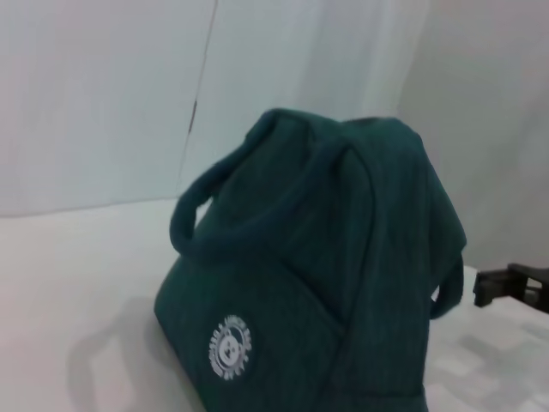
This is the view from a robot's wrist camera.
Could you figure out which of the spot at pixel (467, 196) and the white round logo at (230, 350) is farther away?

The spot at pixel (467, 196).

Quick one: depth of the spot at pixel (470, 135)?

1.44 metres.

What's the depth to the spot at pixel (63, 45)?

0.51 metres.

